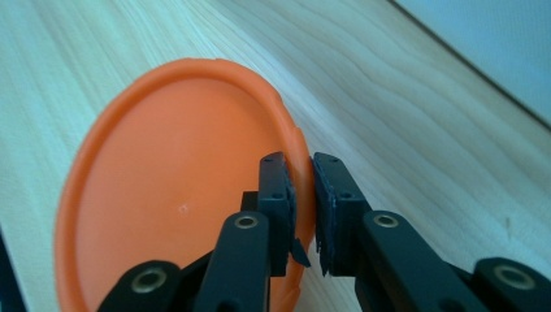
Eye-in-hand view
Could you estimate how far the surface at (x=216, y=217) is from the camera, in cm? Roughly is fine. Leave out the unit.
13
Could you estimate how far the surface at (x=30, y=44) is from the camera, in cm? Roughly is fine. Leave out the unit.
22
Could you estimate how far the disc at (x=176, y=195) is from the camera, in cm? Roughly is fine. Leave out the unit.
15
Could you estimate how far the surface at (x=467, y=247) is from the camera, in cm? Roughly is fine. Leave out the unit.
13
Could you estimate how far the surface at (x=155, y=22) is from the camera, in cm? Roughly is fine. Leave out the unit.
20
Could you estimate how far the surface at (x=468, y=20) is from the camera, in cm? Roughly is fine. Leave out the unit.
15
